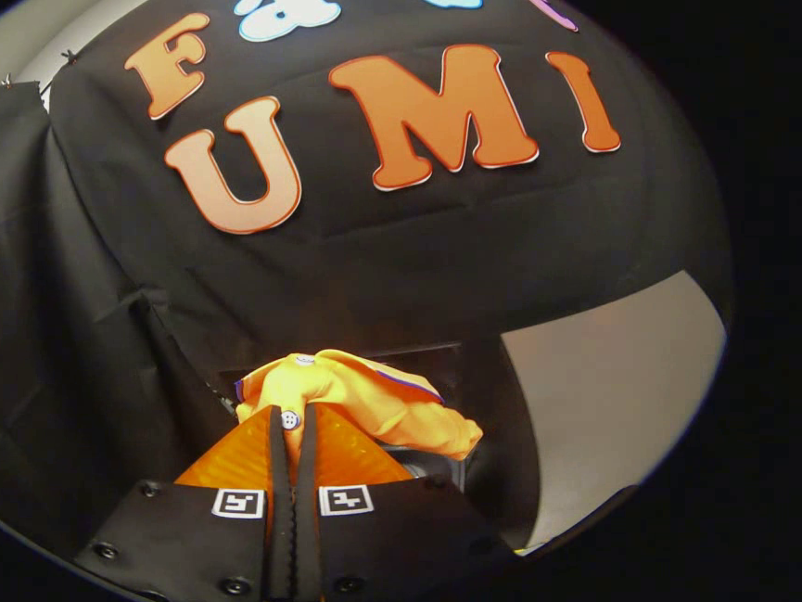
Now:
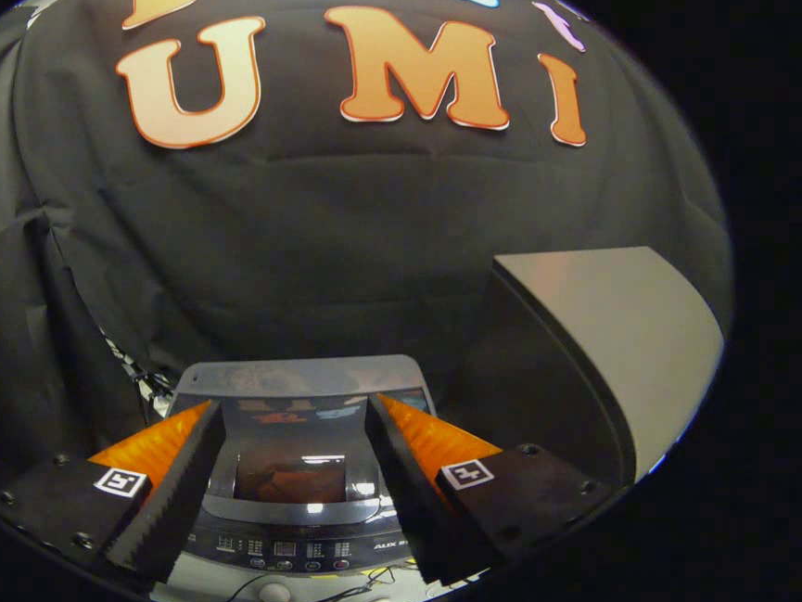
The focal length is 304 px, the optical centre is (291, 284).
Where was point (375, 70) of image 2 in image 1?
[395, 132]
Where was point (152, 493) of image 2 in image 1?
on the gripper
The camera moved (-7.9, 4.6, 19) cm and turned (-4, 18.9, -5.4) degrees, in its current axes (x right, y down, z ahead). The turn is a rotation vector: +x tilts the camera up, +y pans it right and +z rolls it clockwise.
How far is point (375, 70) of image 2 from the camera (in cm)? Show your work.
In image 1: (395, 132)
Lens distortion: too large to triangulate
Depth by eye ≈ 39.8 cm
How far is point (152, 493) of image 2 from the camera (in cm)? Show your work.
In image 1: it moves with the camera, so can't triangulate
Depth by eye ≈ 6.7 cm
